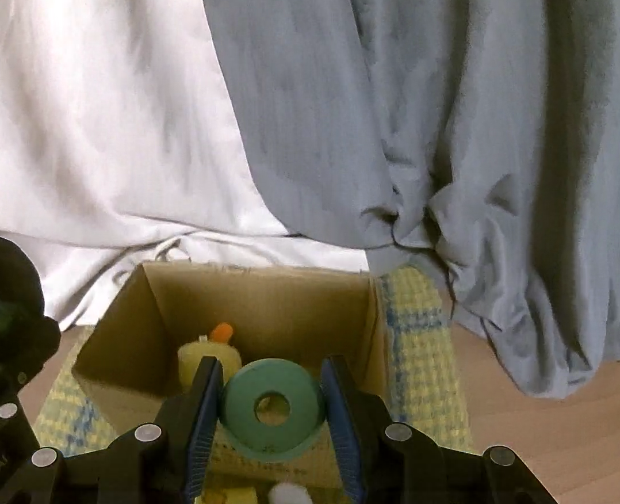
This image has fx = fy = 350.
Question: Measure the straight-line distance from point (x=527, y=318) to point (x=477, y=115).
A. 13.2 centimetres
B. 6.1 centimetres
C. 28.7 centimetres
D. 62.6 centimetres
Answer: C.

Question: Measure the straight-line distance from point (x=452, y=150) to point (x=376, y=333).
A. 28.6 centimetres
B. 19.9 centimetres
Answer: B.

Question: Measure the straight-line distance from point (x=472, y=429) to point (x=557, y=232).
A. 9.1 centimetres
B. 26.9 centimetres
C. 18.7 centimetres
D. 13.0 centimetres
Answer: B.

